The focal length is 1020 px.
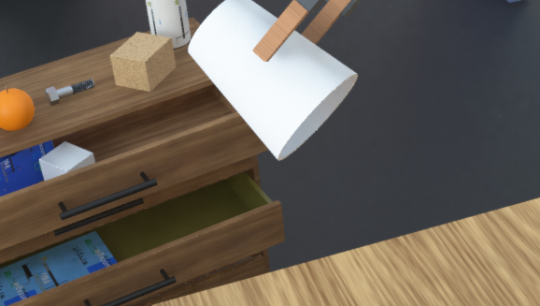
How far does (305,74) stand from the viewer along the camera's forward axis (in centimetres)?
74.2

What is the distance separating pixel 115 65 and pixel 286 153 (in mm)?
873

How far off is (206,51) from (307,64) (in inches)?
3.09

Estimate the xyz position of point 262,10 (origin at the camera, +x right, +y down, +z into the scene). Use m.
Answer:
(-0.005, -0.108, 0.776)

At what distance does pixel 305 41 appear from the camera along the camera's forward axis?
0.766 meters

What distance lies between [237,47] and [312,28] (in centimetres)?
8.8

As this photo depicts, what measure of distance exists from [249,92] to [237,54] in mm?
29

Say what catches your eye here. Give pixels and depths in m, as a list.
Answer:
- cup (273, 81): 0.744 m

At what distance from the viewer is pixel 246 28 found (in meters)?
0.757

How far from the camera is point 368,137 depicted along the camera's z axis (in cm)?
231.7

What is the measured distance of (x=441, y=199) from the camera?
210.9cm

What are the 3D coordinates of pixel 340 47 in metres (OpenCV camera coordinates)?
(0.184, -0.276, 2.665)

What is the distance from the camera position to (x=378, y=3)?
112.14 inches

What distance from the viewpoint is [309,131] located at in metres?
0.817

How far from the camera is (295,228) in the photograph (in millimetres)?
2071
